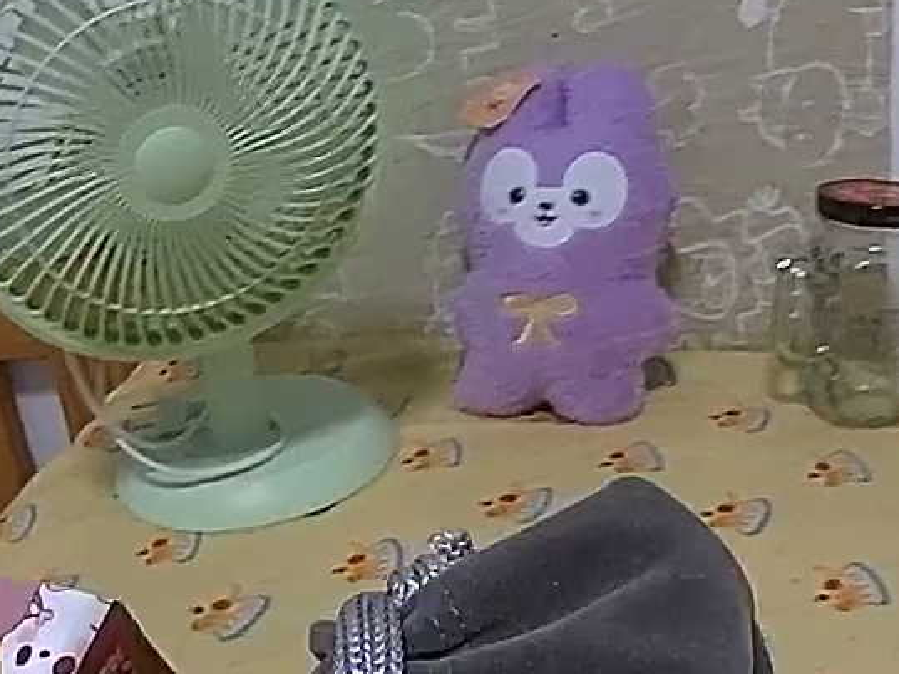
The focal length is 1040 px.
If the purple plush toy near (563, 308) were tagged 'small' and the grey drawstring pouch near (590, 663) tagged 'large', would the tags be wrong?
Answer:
yes
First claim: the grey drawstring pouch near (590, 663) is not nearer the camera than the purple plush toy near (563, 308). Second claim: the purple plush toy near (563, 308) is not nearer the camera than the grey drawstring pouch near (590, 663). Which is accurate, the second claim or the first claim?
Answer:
the second claim
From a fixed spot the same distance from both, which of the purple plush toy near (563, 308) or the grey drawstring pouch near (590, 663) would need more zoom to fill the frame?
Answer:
the grey drawstring pouch
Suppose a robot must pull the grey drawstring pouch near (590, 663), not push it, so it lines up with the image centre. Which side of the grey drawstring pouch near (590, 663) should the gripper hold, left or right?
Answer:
left
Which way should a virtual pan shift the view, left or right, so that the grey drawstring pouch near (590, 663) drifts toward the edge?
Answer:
left
